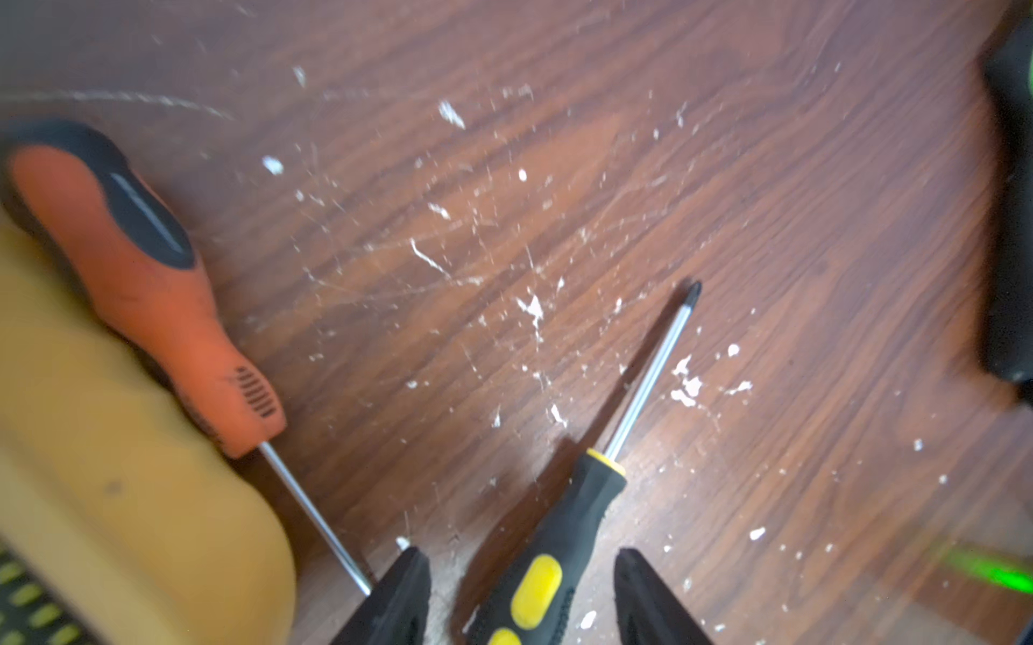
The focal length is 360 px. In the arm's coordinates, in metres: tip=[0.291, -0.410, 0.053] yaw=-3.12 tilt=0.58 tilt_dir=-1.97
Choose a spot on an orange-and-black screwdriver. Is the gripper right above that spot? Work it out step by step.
Orange-and-black screwdriver: pixel (98, 238)
Spot straight below the gripper: (494, 510)
Offset right in the picture ≈ -0.093 m
Offset up in the picture ≈ 0.073 m
Picture right, in the arm's axes = (cos(yaw), sin(yaw)) = (cos(-3.12), sin(-3.12)) = (-1.000, -0.022)
Picture up, in the arm's axes = (-sin(yaw), cos(yaw)) = (0.022, -1.000)
Move = offset right · picture right + offset up · picture up = -0.093 · (-1.000, -0.022) + 0.073 · (0.022, -1.000) = (0.095, -0.071) m
New position = tip + move = (0.291, -0.410) + (0.095, -0.071) = (0.386, -0.481) m
Distance to move = √(0.095² + (-0.071)²) = 0.119 m
Lined up (within 0.02 m)? 0.119 ≥ 0.02, so no
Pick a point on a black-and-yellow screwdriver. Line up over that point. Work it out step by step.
Black-and-yellow screwdriver: pixel (525, 612)
Spot straight below the gripper: (494, 510)
Offset right in the picture ≈ 0.006 m
Offset up in the picture ≈ -0.021 m
Picture right, in the arm's axes = (cos(yaw), sin(yaw)) = (cos(-3.12), sin(-3.12)) = (-1.000, -0.022)
Picture up, in the arm's axes = (-sin(yaw), cos(yaw)) = (0.022, -1.000)
Move = offset right · picture right + offset up · picture up = 0.006 · (-1.000, -0.022) + (-0.021) · (0.022, -1.000) = (-0.006, 0.021) m
New position = tip + move = (0.291, -0.410) + (-0.006, 0.021) = (0.285, -0.389) m
Distance to move = √((-0.006)² + 0.021²) = 0.022 m
Lined up before moving (within 0.02 m)? 0.022 ≥ 0.02, so no
